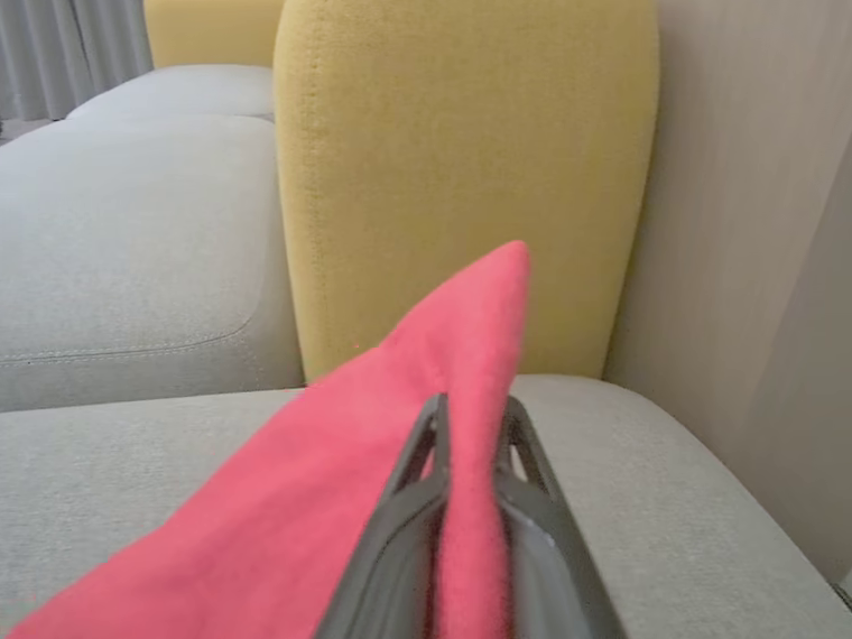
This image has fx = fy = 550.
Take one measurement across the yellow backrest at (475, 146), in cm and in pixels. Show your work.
Actual span ~ 29.9 cm
Edges: (279, 148), (650, 145)
Apparent span = sqrt((650 - 279)**2 + (148 - 145)**2) = 371 px
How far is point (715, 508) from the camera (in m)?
0.33
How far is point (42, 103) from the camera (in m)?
2.92
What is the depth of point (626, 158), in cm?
45.7
